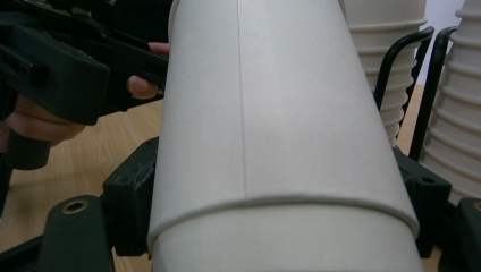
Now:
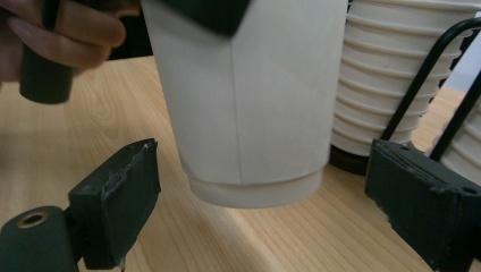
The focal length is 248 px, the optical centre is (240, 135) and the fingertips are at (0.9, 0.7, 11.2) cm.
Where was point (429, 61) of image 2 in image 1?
[382, 75]
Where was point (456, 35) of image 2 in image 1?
[400, 50]
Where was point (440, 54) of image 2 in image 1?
[390, 68]
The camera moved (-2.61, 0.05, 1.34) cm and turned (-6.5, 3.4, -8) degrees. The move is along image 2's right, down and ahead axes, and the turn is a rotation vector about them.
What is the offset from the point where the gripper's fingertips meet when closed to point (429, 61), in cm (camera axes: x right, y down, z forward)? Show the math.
Same point in image 1: (382, 75)
Lens distortion: small
With the camera's turn undone = (382, 75) rotated by (6.5, -3.4, 8) degrees = (376, 66)
Parallax in x = 376 - 429 = -53 px
Pixels from centre = 376 - 240 = 136 px
Depth = (focal length * move right - pixels from centre * move ahead) / parallax = (248 * (-2.61) - 136 * 1.34) / (-53) = (-647.28 - 182.24) / (-53) = -829.52 / (-53) = 15.7 cm
Right of the camera ~ 12.2 cm
Down from the camera ~ -4.7 cm
From the fingertips = (right, down, depth) - fingertips = (12.2, -4.7, 15.7) - (0.9, 0.7, 11.2) = (11.3, -5.4, 4.5) cm
Between the fingers? no
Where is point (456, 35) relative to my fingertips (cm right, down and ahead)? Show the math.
Same point in image 1: (400, 50)
Lens distortion: small
With the camera's turn undone = (400, 50) rotated by (6.5, -3.4, 8) degrees = (398, 44)
Parallax in x = 398 - 456 = -58 px
Pixels from centre = 398 - 240 = 158 px
Depth = (focal length * move right - pixels from centre * move ahead) / parallax = (248 * (-2.61) - 158 * 1.34) / (-58) = (-647.28 - 211.72) / (-58) = -859 / (-58) = 14.8 cm
Right of the camera ~ 13.1 cm
Down from the camera ~ -6.0 cm
From the fingertips = (right, down, depth) - fingertips = (13.1, -6.0, 14.8) - (0.9, 0.7, 11.2) = (12.2, -6.7, 3.6) cm
Between the fingers? no
